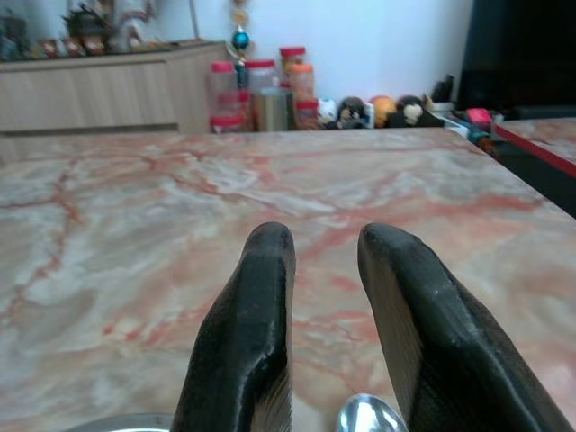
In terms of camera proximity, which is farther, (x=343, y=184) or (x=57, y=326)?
(x=343, y=184)

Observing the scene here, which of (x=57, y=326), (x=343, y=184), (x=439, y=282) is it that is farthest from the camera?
(x=343, y=184)

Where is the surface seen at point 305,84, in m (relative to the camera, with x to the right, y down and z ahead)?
(0.059, -0.431, 1.196)

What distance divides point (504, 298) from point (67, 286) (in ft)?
1.198

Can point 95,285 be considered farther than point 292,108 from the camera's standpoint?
No

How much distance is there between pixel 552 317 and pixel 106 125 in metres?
0.965

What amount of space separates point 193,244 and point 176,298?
8.2cm

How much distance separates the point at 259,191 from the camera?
485mm

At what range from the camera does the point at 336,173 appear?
0.530m

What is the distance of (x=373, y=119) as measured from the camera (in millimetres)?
1289

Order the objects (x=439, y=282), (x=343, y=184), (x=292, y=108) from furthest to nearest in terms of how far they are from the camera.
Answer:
(x=292, y=108) → (x=343, y=184) → (x=439, y=282)

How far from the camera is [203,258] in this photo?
0.346m

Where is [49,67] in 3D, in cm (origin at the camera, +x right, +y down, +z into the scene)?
(-55.9, -34.6, 84.8)

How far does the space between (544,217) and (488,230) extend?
0.075 meters

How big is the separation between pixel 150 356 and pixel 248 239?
7.77 inches

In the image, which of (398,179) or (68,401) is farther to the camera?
(398,179)

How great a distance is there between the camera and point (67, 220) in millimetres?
440

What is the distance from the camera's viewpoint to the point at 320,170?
541 mm

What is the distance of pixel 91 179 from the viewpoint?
566 millimetres

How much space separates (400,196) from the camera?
448 millimetres

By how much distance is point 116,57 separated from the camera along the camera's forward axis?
82.3cm

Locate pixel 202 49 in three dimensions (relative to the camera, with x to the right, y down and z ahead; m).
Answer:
(-0.243, -0.471, 1.025)

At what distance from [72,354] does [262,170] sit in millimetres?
362
